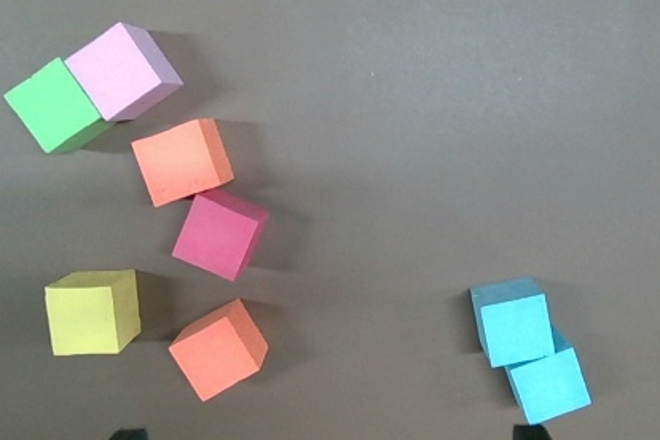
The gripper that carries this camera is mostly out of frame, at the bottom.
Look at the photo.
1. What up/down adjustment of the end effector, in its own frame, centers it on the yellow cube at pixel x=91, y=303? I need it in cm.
6.7cm down.
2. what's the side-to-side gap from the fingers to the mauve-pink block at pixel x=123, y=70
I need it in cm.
19.4cm to the left.
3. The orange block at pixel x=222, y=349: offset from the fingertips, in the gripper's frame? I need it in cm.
12.0cm to the left, 10.9cm down, 37.5cm forward.
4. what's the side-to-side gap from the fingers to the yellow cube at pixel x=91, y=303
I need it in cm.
23.5cm to the left.
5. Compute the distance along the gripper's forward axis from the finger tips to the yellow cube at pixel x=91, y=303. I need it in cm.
37.6cm.
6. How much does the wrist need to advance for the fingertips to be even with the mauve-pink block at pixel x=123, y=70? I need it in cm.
36.8cm.
